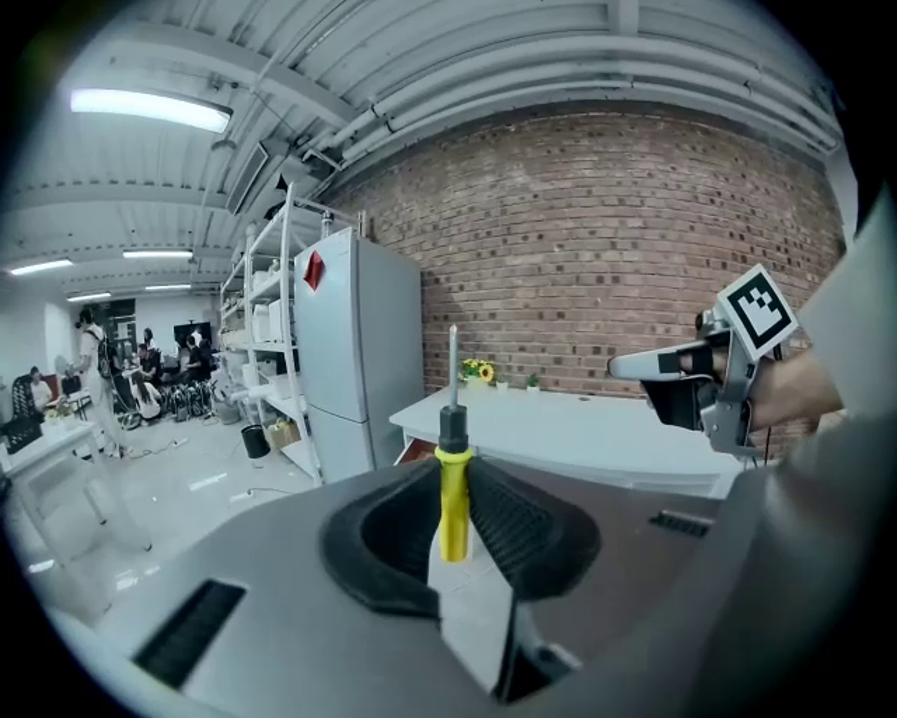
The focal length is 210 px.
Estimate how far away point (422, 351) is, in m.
1.31
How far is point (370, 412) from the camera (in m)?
0.93
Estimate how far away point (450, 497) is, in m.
0.10
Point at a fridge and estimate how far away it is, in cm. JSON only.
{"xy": [359, 349], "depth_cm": 85.8}
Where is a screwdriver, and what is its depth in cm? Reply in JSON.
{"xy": [450, 498], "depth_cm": 10.5}
